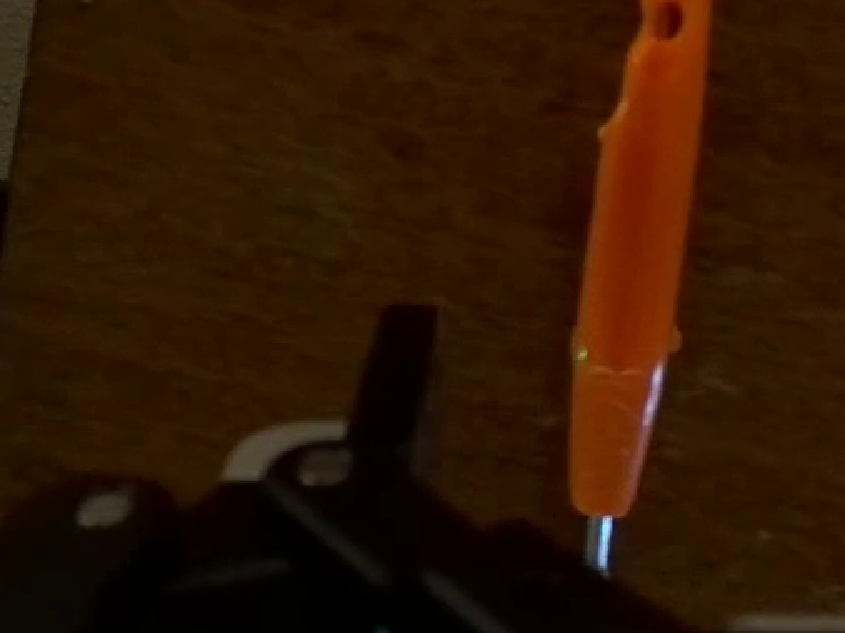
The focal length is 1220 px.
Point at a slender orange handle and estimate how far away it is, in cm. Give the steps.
Position in the image: (649, 134)
Endpoints: (590, 227), (686, 240)
Span in the image = sqrt((686 - 590)**2 + (240 - 227)**2) = 97 px
Real span ~ 1.7 cm
Distance from the camera = focal length * real span / span in the image = 1220 * 1.7 / 97 = 21.4 cm
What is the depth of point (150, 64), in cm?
21.7
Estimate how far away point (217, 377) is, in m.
0.233
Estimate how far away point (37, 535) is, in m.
0.103
